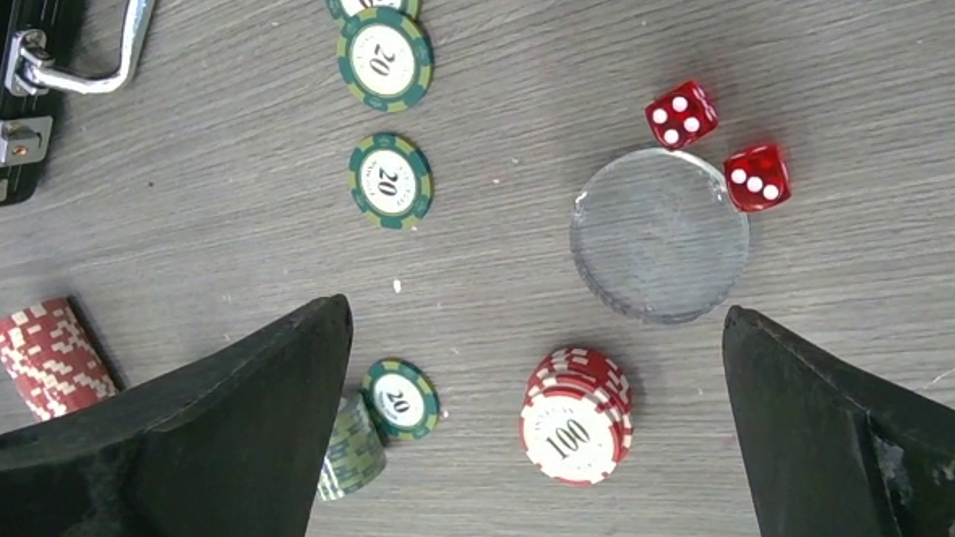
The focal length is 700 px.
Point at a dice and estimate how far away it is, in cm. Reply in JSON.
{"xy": [681, 117], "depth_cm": 22.0}
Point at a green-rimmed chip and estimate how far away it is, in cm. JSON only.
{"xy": [391, 172], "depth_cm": 28.6}
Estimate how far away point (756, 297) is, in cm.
24.6
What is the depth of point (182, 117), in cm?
32.5
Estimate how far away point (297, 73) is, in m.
0.29
